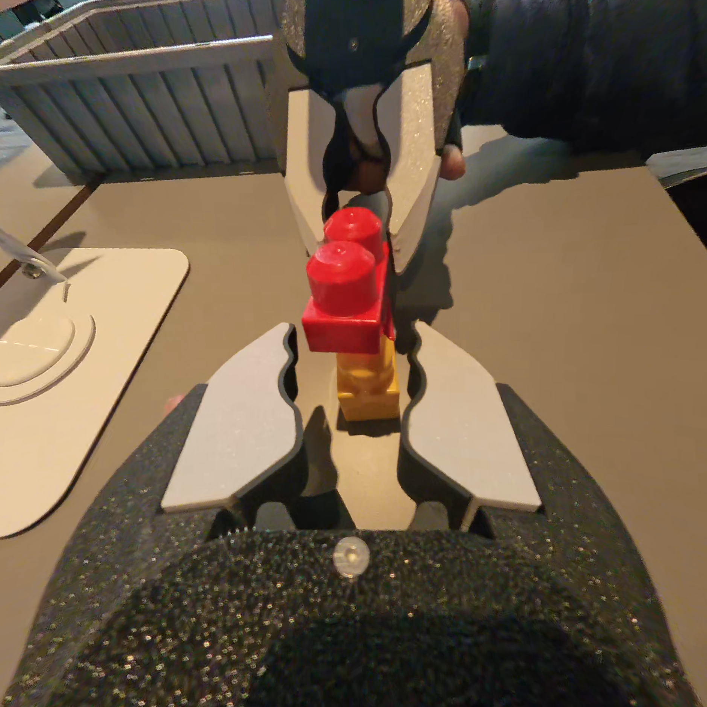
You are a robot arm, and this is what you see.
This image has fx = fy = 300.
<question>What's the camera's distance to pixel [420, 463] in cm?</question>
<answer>6.8</answer>
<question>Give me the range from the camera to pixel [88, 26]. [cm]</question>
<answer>41.7</answer>
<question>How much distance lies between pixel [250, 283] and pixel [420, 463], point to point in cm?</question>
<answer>22.4</answer>
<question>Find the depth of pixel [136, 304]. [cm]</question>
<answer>24.6</answer>
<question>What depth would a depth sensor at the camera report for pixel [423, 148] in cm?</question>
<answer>14.1</answer>
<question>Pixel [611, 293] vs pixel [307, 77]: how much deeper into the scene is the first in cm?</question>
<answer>5.8</answer>
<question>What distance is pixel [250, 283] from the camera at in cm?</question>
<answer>25.1</answer>
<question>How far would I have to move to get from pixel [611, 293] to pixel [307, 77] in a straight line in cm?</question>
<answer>23.4</answer>
